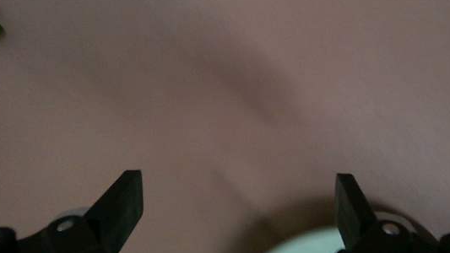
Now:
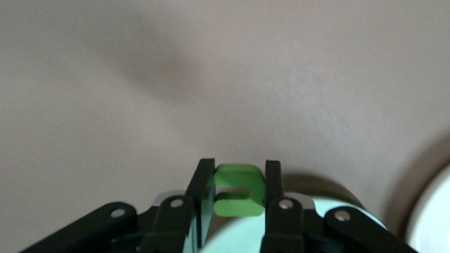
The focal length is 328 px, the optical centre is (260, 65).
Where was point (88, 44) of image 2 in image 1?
[114, 27]
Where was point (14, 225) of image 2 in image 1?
[44, 209]
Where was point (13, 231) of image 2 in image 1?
[42, 215]
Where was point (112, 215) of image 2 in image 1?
on the gripper
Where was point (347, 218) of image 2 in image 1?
on the gripper
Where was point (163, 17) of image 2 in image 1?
out of view
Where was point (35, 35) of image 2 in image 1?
[69, 20]
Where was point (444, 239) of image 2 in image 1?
out of view
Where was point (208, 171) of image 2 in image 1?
on the gripper
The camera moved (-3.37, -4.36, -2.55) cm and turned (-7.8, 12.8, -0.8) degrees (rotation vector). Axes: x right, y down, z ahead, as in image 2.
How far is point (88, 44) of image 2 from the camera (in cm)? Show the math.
Match in image 1: (114, 27)
Lens distortion: small
With the camera's turn undone = (114, 27) rotated by (7.8, -12.8, 0.8) degrees = (9, -31)
Shift in x = 9 − 88 = -79 px
Pixels from centre = 9 − 260 = -251 px
Depth = (focal length × move right − pixels from centre × move ahead) / shift = (328 × (-3.37) − (-251) × (-2.55)) / (-79) = (-1105.36 − 640.05) / (-79) = -1745.41 / (-79) = 22.1 cm
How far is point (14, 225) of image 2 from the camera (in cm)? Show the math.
Match in image 1: (44, 209)
Lens distortion: small
With the camera's turn undone = (44, 209) rotated by (7.8, -12.8, 0.8) degrees = (-67, 177)
Shift in x = -67 − 14 = -81 px
Pixels from centre = -67 − 260 = -327 px
Depth = (focal length × move right − pixels from centre × move ahead) / shift = (328 × (-3.37) − (-327) × (-2.55)) / (-81) = (-1105.36 − 833.85) / (-81) = -1939.21 / (-81) = 23.9 cm
